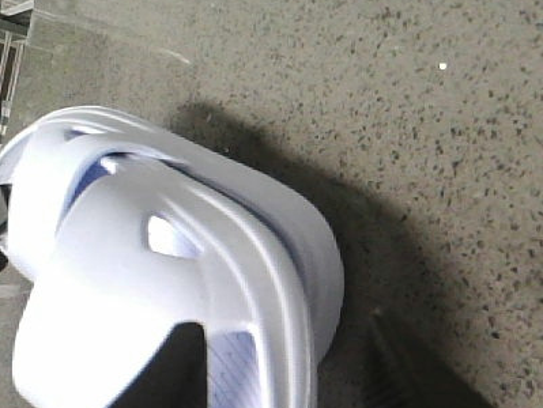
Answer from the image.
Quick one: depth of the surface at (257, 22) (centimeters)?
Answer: 36.4
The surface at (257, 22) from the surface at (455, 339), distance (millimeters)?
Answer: 216
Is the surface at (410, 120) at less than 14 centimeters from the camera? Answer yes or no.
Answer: No.
